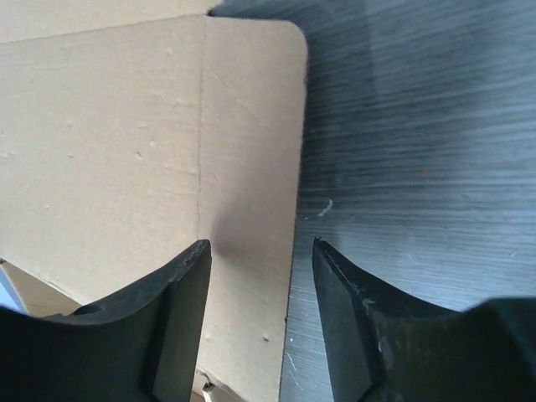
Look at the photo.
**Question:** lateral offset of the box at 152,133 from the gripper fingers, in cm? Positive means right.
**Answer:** -5.7

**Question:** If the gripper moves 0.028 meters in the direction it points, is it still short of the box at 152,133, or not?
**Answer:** Yes.

